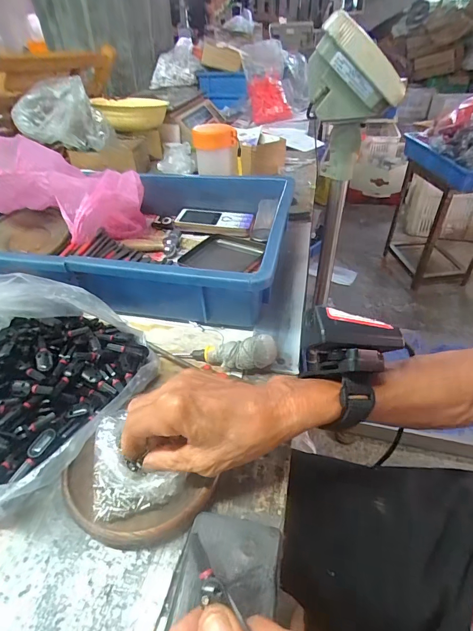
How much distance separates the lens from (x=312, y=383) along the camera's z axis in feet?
0.854

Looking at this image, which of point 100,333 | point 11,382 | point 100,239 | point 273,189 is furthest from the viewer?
point 273,189

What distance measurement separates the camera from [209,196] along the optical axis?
580 millimetres

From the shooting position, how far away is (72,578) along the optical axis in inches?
8.81

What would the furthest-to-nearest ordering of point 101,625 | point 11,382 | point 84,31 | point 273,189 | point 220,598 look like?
point 84,31 → point 273,189 → point 11,382 → point 101,625 → point 220,598

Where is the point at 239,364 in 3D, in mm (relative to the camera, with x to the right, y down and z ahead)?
(3, 46, 340)

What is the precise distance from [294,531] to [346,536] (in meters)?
0.043

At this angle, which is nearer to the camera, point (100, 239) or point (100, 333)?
point (100, 333)

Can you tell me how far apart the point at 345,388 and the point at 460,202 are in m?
1.753

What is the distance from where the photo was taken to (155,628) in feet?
0.658

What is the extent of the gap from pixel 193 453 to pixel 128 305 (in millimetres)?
227

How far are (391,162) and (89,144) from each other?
6.290 feet

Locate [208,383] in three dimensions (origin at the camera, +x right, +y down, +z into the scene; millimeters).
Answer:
(-19, 46, 242)

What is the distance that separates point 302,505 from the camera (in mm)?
316

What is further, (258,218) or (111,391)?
(258,218)

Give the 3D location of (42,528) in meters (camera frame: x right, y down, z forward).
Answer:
(-0.135, 0.148, 0.249)

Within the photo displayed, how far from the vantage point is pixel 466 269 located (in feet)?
4.961

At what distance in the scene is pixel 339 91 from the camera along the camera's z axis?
0.563 m

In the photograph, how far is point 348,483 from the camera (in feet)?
1.062

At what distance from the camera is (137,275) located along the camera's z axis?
1.196 feet

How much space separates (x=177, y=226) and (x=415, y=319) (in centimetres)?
123.2

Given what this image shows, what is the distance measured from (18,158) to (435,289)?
154.9 cm

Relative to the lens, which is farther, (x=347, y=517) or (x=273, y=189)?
(x=273, y=189)
